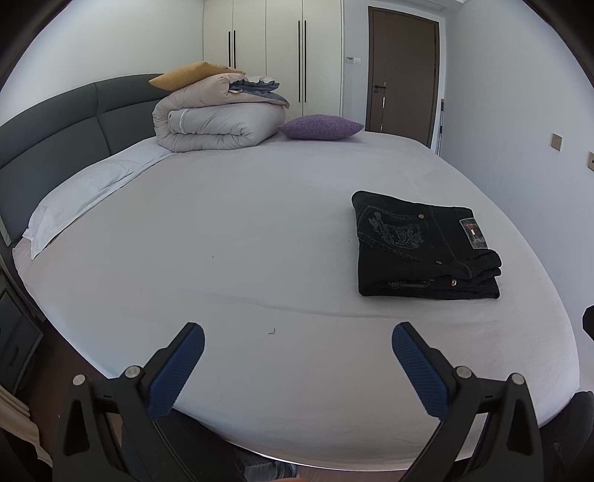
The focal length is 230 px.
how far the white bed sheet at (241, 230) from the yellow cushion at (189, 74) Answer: 1157 millimetres
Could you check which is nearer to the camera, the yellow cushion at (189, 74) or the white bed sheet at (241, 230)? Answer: The white bed sheet
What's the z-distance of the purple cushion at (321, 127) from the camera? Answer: 1029 millimetres
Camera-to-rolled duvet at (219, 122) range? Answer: 941 millimetres
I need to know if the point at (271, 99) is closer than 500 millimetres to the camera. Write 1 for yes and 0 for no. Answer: 0
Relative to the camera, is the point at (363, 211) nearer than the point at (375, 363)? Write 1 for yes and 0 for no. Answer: 0
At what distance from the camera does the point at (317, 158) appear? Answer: 758 millimetres
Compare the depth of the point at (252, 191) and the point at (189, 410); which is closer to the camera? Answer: The point at (189, 410)
